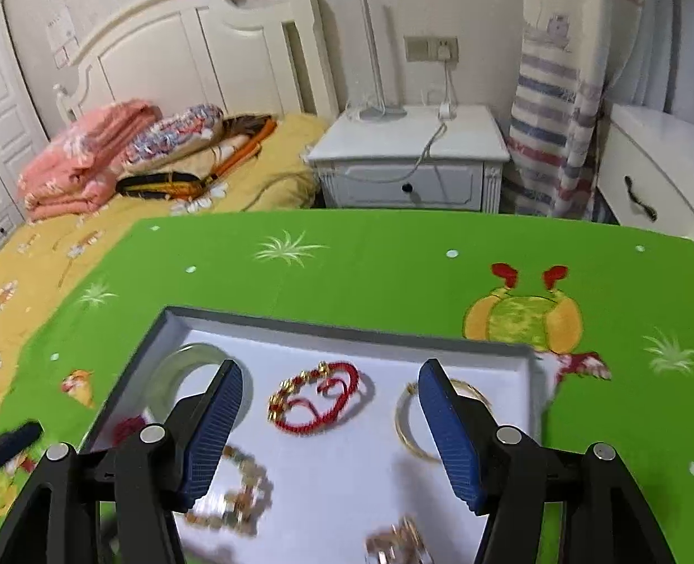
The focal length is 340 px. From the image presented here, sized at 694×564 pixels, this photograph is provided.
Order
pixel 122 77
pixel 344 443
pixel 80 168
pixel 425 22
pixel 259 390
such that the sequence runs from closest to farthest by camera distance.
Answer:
1. pixel 344 443
2. pixel 259 390
3. pixel 425 22
4. pixel 80 168
5. pixel 122 77

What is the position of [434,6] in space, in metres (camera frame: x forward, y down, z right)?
(0.796, -0.858, 0.286)

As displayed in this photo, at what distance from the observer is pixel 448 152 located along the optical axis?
775mm

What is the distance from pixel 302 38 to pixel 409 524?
1.220 m

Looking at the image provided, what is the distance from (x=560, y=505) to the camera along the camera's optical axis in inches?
5.67

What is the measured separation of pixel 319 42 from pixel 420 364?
111.0cm

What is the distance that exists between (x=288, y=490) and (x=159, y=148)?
1004 millimetres

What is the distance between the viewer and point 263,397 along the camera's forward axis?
0.231m

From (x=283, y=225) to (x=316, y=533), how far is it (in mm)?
310

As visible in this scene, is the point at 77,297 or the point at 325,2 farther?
the point at 325,2

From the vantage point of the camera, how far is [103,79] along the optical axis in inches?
44.10

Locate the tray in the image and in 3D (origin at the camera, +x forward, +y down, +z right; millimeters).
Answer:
(345, 481), at (182, 119, 1)

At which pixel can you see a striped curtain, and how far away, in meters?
[555,126], 0.668 meters

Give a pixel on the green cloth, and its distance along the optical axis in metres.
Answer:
[383,261], 0.314 metres

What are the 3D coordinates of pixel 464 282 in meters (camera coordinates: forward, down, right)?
(0.280, 0.001, 0.099)

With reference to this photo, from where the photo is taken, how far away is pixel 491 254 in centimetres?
29.8

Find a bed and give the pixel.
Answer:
(20, 270)

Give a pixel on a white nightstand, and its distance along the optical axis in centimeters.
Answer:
(409, 159), 80.4 centimeters

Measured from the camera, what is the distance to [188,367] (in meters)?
0.254

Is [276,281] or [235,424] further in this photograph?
[276,281]

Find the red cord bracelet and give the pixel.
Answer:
(320, 397)

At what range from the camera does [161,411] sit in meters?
0.214

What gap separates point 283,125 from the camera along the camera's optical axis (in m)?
1.053
